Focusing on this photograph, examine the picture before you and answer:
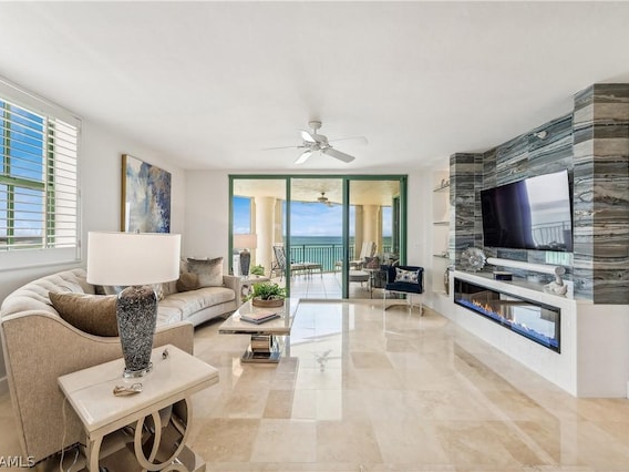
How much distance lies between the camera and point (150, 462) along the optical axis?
1339mm

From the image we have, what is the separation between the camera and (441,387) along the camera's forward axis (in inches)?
96.0

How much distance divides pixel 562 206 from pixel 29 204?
15.7 feet

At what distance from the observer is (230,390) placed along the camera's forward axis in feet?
7.74

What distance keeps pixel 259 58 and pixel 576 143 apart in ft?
8.76

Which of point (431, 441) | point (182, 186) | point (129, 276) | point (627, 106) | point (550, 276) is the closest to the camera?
point (129, 276)

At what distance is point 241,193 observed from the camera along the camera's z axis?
572cm

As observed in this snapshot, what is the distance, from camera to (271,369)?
2746 millimetres

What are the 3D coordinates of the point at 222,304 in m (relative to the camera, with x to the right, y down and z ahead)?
(-1.32, 0.97, 4.11)

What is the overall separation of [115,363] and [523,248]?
3.90 metres

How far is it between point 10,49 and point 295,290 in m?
4.79

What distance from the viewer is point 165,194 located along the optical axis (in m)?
4.74

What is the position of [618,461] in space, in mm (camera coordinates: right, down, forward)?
(1725, 1279, 1672)

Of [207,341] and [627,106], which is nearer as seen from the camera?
[627,106]

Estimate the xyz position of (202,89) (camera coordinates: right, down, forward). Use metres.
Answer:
(-0.93, -1.22, 2.39)

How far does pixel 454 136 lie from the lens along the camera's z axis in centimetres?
359

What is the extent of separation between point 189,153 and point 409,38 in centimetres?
361

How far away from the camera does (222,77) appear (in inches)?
86.5

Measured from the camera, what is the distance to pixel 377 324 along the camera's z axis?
13.6 ft

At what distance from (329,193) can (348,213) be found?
0.54 meters

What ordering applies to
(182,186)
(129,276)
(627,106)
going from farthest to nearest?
(182,186) → (627,106) → (129,276)

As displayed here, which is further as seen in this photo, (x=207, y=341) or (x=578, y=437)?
(x=207, y=341)

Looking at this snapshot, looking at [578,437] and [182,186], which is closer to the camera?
[578,437]
